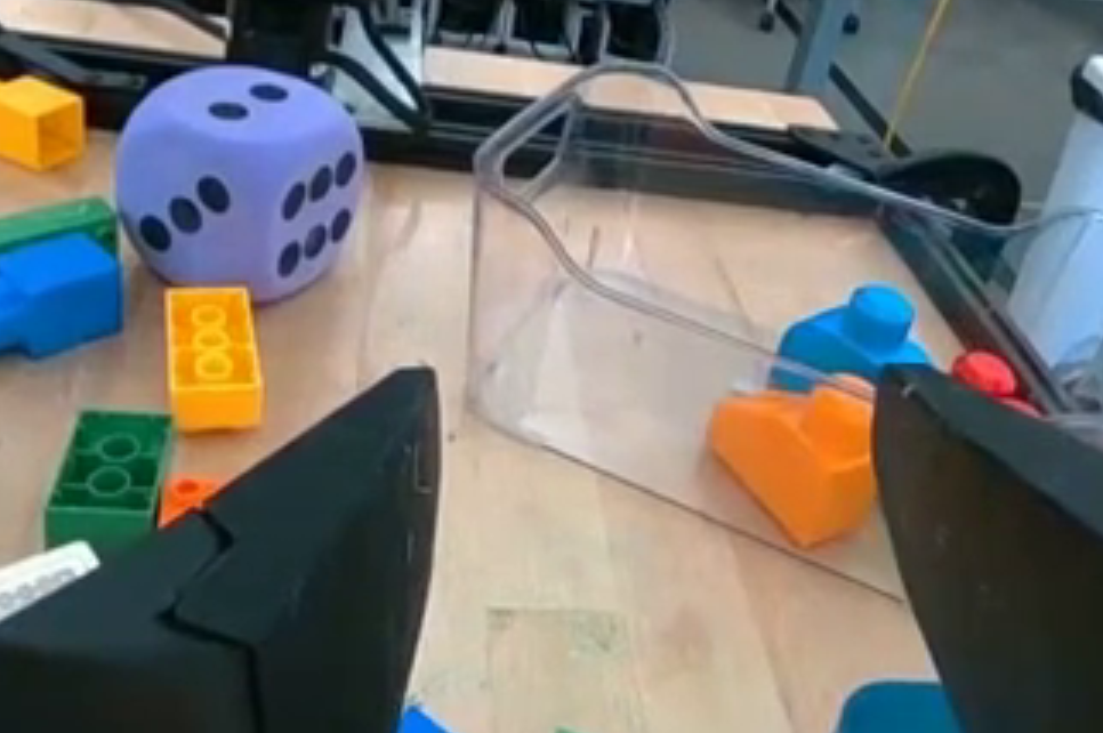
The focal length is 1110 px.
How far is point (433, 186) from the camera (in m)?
0.609
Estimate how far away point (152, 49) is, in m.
0.645
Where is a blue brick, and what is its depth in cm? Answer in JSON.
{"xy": [42, 303], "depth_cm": 41.5}
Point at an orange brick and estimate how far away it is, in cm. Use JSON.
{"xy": [217, 385], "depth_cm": 40.1}
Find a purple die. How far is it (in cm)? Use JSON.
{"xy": [241, 172], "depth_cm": 44.6}
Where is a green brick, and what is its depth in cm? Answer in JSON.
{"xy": [104, 505], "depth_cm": 34.1}
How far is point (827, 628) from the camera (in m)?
0.379
